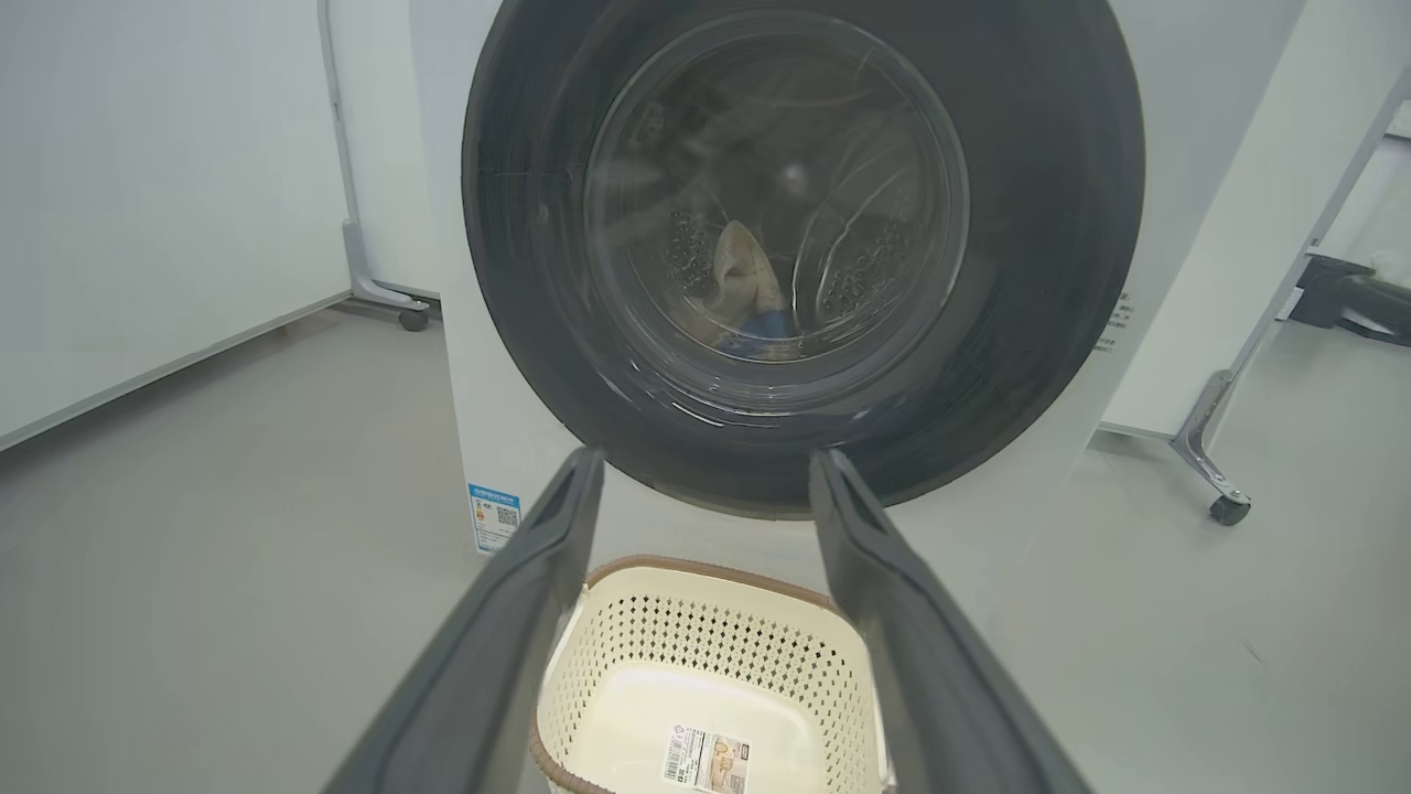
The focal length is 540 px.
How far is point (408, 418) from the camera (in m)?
0.984
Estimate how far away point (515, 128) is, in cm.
39.9
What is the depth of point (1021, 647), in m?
0.670
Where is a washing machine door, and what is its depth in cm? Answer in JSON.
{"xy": [529, 222], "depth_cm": 43.9}
